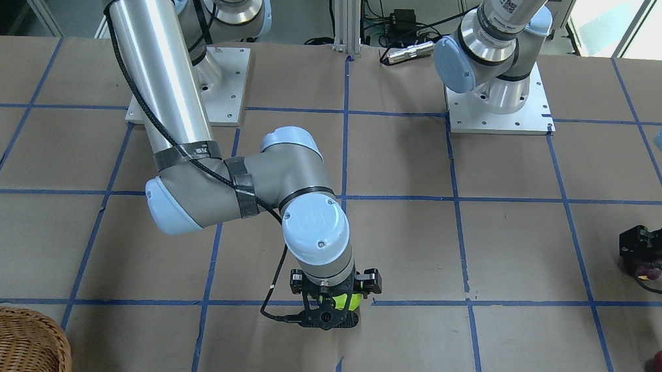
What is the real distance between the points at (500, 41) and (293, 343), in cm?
66.0
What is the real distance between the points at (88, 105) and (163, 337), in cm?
62.8
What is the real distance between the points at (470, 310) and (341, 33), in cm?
75.4
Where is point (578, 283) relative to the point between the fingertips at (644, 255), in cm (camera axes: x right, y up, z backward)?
-12.1, -5.6, -1.5
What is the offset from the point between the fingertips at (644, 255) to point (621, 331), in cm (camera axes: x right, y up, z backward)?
-6.1, -14.1, 3.1
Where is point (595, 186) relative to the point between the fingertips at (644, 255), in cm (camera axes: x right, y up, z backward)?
-3.1, 14.9, -13.6
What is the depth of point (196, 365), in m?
0.78
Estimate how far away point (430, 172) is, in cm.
101.5
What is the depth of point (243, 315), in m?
0.83
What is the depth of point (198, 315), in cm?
82.9
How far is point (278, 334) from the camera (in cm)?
81.9
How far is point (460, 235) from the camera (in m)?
0.94
